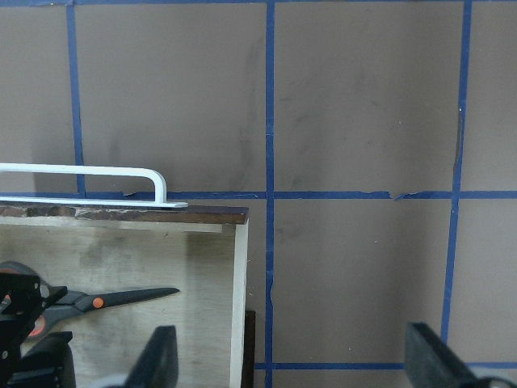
Question: By how much, and which way, is the scissors off to the side of the gripper, in cm? Roughly is fine.
Answer: 19 centimeters to the left.

Question: How much more must the gripper move forward for its fingers to be level with the scissors, in cm? Roughly is fine.
Answer: 19 centimeters.

